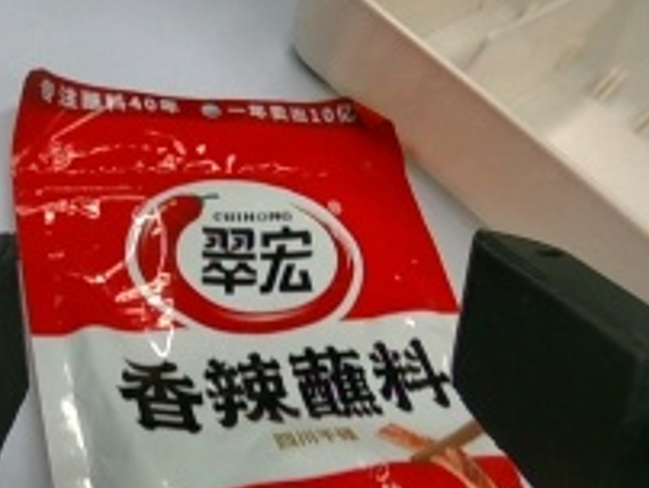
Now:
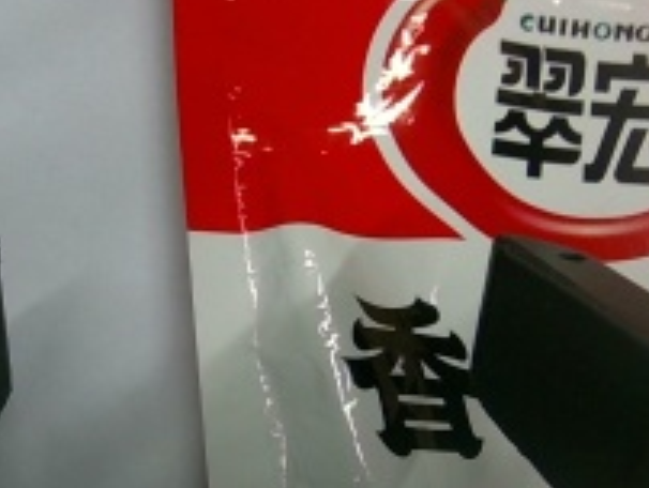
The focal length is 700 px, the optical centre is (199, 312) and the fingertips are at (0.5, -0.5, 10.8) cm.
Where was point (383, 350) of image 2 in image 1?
[141, 383]
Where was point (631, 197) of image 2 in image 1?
[289, 299]
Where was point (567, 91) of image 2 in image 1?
[245, 249]
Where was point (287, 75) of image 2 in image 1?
[81, 255]
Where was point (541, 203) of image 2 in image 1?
[236, 307]
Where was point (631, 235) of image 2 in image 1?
[292, 318]
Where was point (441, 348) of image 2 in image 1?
[177, 383]
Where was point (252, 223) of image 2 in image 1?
[65, 327]
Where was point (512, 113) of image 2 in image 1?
[212, 263]
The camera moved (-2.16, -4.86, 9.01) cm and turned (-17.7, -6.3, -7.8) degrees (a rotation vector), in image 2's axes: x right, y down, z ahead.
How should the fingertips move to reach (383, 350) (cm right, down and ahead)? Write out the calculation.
In image 1: (141, 383)
Lens distortion: small
Corrected for the turn = (141, 383) rotated by (17.7, 6.3, 7.8) degrees = (224, 162)
Parallax in y = 162 - 350 = -188 px
Pixels from centre = 162 - 312 = -150 px
Depth = (focal length * move down - pixels from centre * move ahead) / parallax = (700 * (-4.86) - (-150) * 9.01) / (-188) = (-3402 - (-1351.5)) / (-188) = -2050.5 / (-188) = 10.9 cm
Right of the camera = (x - centre x) * depth / focal length = (383 - 199) * 10.9 / 700 = 2.9 cm
Down from the camera = (y - centre y) * depth / focal length = (350 - 312) * 10.9 / 700 = 0.6 cm
Offset = (right, down, depth) - fingertips = (2.9, 0.6, 10.9) - (0.5, -0.5, 10.8) = (2.4, 1.1, 0.1) cm
Is that point where the fingertips would close? maybe
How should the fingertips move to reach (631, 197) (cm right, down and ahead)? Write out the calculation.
In image 1: (289, 299)
Lens distortion: small
Corrected for the turn = (289, 299) rotated by (17.7, 6.3, 7.8) degrees = (393, 91)
Parallax in x = 393 - 631 = -238 px
Pixels from centre = 393 - 199 = 194 px
Depth = (focal length * move right - pixels from centre * move ahead) / parallax = (700 * (-2.16) - 194 * 9.01) / (-238) = (-1512 - 1747.94) / (-238) = -3259.94 / (-238) = 13.7 cm
Right of the camera = (x - centre x) * depth / focal length = (631 - 199) * 13.7 / 700 = 8.5 cm
Down from the camera = (y - centre y) * depth / focal length = (197 - 312) * 13.7 / 700 = -2.3 cm
Offset = (right, down, depth) - fingertips = (8.5, -2.3, 13.7) - (0.5, -0.5, 10.8) = (8.0, -1.8, 2.9) cm
Is that point where the fingertips would close? no
